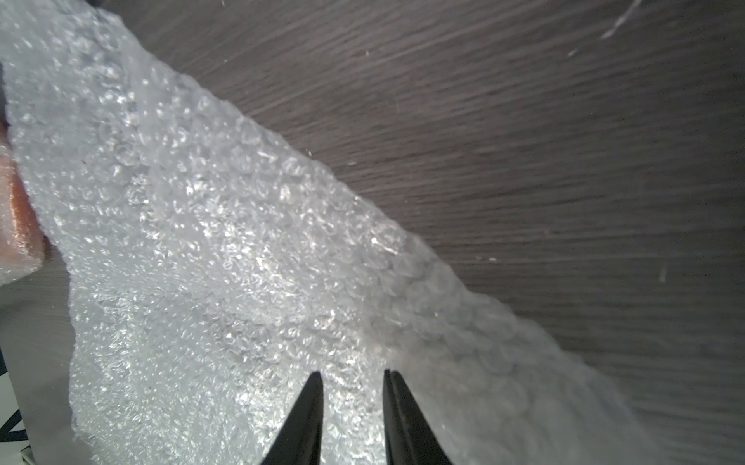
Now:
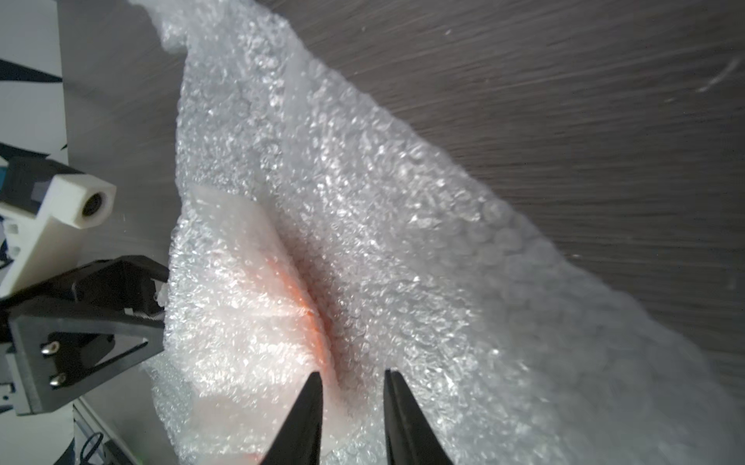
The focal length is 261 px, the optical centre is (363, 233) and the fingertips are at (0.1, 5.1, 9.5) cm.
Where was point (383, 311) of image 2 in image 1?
[302, 353]
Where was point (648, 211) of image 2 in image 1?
[562, 199]
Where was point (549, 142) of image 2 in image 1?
[444, 127]
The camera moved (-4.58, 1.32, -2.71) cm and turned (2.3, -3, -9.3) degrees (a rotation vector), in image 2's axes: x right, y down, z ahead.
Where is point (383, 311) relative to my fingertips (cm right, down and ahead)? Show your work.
Same point in image 1: (302, 353)
Lens distortion: small
Without the rotation = (302, 353) rotated by (-2.3, 3, 9.3) degrees = (296, 354)
Disparity in x = 296 - 383 = -87 px
Pixels from centre = 296 - 363 = -67 px
Depth = (focal length * move right - pixels from centre * move ahead) / disparity = (261 * (-4.58) - (-67) * (-2.71)) / (-87) = (-1195.38 - 181.57) / (-87) = -1376.95 / (-87) = 15.8 cm
Right of the camera: about 1.2 cm
Down from the camera: about 4.4 cm
From the fingertips = (right, down, depth) - fingertips = (1.2, 4.4, 15.8) - (0.1, 5.1, 9.5) = (1.1, -0.7, 6.3) cm
Between the fingers? no
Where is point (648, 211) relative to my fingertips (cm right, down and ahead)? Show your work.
Same point in image 1: (562, 199)
Lens distortion: small
Without the rotation = (562, 199) rotated by (-2.3, 3, 9.3) degrees = (586, 243)
Disparity in x = 586 - 648 = -62 px
Pixels from centre = 586 - 363 = 223 px
Depth = (focal length * move right - pixels from centre * move ahead) / disparity = (261 * (-4.58) - 223 * (-2.71)) / (-62) = (-1195.38 - (-604.33)) / (-62) = -591.05 / (-62) = 9.5 cm
Right of the camera = (x - centre x) * depth / focal length = (648 - 363) * 9.5 / 261 = 10.4 cm
Down from the camera = (y - centre y) * depth / focal length = (211 - 233) * 9.5 / 261 = -0.8 cm
From the fingertips = (right, down, depth) - fingertips = (10.4, -0.8, 9.5) - (0.1, 5.1, 9.5) = (10.3, -5.9, 0.0) cm
Between the fingers? no
